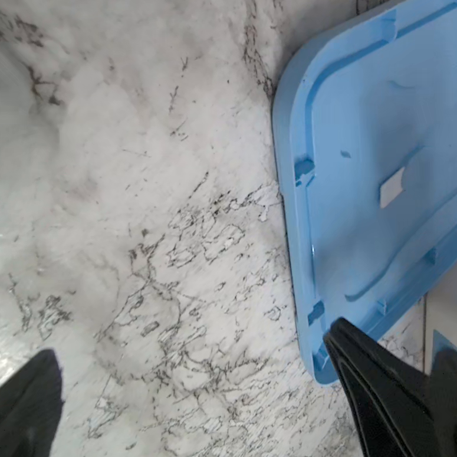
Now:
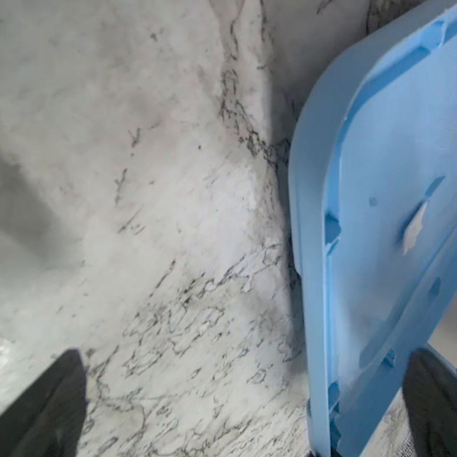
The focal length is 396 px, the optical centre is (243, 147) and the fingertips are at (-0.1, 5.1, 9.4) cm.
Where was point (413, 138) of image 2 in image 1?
[383, 107]
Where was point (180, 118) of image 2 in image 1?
[215, 55]
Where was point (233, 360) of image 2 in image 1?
[252, 286]
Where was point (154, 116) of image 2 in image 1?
[197, 50]
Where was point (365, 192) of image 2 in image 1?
[337, 144]
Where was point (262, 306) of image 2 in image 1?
[277, 240]
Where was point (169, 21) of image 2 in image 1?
out of view
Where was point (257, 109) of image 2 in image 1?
[271, 60]
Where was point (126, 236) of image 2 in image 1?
[175, 139]
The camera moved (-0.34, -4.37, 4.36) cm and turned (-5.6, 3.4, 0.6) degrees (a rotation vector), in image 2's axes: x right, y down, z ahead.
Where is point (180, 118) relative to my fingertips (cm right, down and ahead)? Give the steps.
Match in image 1: (215, 55)
Lens distortion: small
Without the rotation = (215, 55) rotated by (5.6, -3.4, -0.6) degrees = (189, 13)
Disparity in y = 13 - 118 = -105 px
Pixels from centre = 13 - 147 = -134 px
Depth = (focal length × move down - pixels from centre × move ahead) / disparity = (396 × (-4.37) - (-134) × 4.36) / (-105) = (-1730.52 - (-584.24)) / (-105) = -1146.28 / (-105) = 10.9 cm
Right of the camera = (x - centre x) × depth / focal length = (180 - 243) × 10.9 / 396 = -1.7 cm
Down from the camera = (y - centre y) × depth / focal length = (118 - 147) × 10.9 / 396 = -0.8 cm
Offset = (right, down, depth) - fingertips = (-1.7, -0.8, 10.9) - (-0.1, 5.1, 9.4) = (-1.6, -5.9, 1.5) cm
Would the fingertips close on that exact spot? no
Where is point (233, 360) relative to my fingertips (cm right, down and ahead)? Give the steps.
Match in image 1: (252, 286)
Lens distortion: small
Without the rotation = (252, 286) rotated by (5.6, -3.4, -0.6) degrees = (230, 244)
Disparity in y = 244 - 360 = -116 px
Pixels from centre = 244 - 147 = 97 px
Depth = (focal length × move down - pixels from centre × move ahead) / disparity = (396 × (-4.37) - 97 × 4.36) / (-116) = (-1730.52 - 422.92) / (-116) = -2153.44 / (-116) = 18.6 cm
Right of the camera ≈ -0.5 cm
Down from the camera ≈ 9.4 cm
Offset = (right, down, depth) - fingertips = (-0.5, 9.4, 18.6) - (-0.1, 5.1, 9.4) = (-0.4, 4.3, 9.2) cm
Would the fingertips close on that exact spot? no
